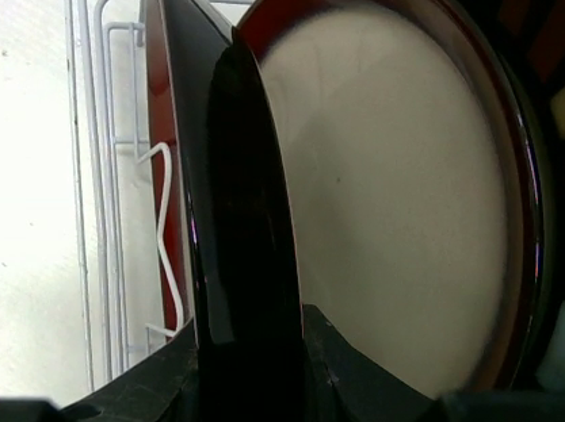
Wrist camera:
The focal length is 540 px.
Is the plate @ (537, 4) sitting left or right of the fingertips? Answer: right
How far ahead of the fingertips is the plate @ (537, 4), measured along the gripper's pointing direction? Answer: about 2.0 in
